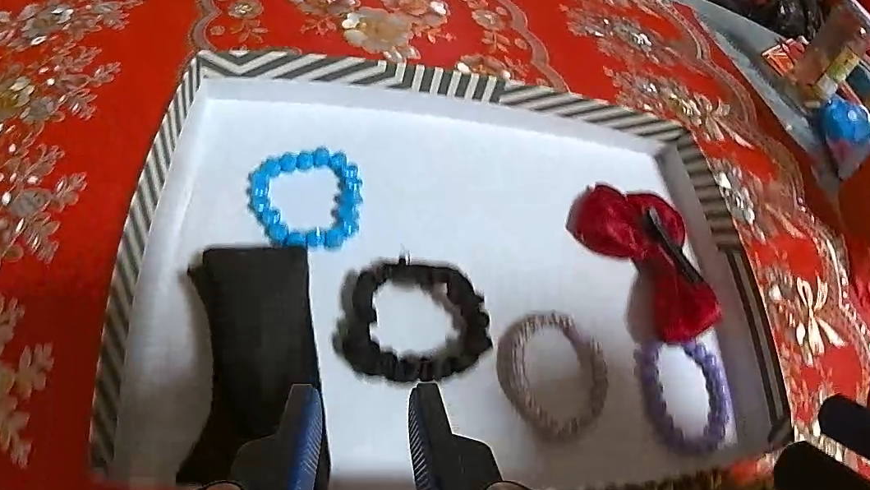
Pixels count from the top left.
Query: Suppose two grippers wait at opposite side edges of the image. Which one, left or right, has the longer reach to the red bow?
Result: Left
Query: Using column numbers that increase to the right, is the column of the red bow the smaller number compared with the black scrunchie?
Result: No
